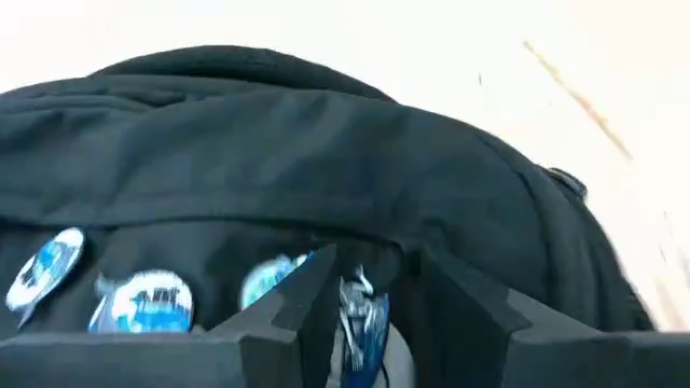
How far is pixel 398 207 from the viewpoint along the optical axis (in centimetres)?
12.8

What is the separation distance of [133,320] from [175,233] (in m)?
0.030

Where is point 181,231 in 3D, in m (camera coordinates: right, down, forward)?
(-0.058, 0.012, 0.121)

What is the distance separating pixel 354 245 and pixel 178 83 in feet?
0.359

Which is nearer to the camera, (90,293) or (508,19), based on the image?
(90,293)

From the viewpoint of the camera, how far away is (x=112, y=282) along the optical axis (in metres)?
0.118

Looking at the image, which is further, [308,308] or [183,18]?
[183,18]

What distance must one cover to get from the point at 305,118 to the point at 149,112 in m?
0.063

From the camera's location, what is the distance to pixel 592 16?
0.233 meters

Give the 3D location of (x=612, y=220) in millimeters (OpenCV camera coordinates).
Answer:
(157, 14, 205)

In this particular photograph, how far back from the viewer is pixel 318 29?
0.240 meters

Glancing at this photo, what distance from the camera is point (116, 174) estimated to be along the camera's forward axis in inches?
5.18

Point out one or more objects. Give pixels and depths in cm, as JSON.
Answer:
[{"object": "backpack", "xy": [322, 140], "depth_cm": 13.4}, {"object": "blue-white tag", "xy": [361, 313], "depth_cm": 10.7}]

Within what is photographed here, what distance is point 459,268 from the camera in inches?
3.34

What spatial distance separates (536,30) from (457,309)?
231 millimetres

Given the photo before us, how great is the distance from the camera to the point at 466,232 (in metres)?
0.125

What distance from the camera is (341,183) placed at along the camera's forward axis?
12.9 cm

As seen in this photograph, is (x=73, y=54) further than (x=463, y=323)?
Yes
